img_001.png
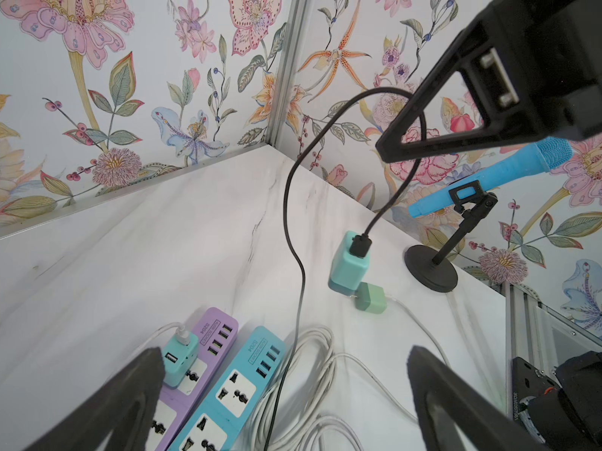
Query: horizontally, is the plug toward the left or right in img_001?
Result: Left.
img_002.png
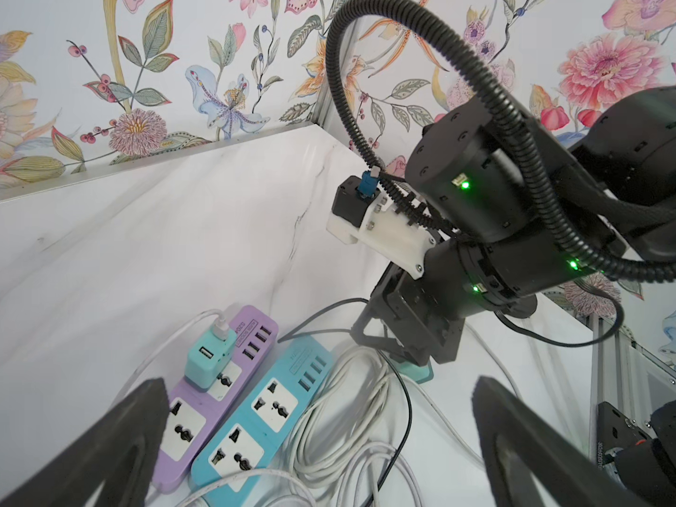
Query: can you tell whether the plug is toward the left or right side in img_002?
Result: Left.
